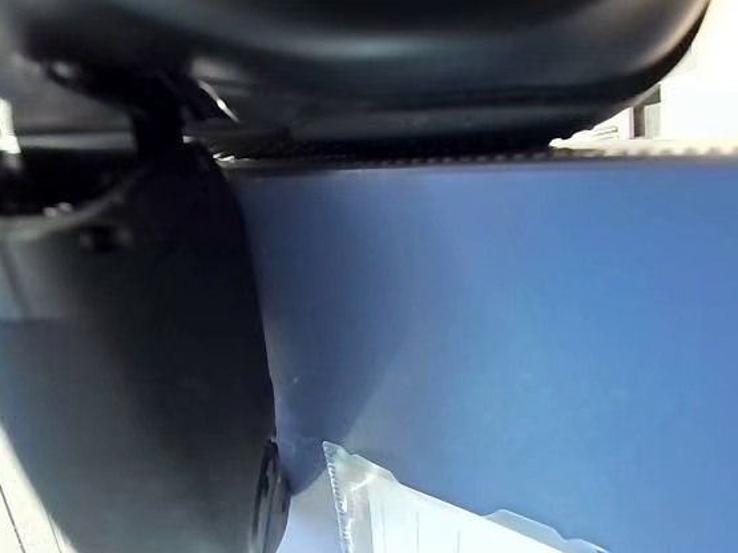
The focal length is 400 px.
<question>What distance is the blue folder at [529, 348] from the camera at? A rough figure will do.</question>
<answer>69 millimetres</answer>
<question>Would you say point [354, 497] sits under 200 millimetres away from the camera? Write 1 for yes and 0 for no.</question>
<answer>1</answer>
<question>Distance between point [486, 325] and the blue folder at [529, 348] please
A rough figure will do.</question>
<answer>9 millimetres</answer>
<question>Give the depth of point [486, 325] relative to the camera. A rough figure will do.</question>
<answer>69 millimetres</answer>
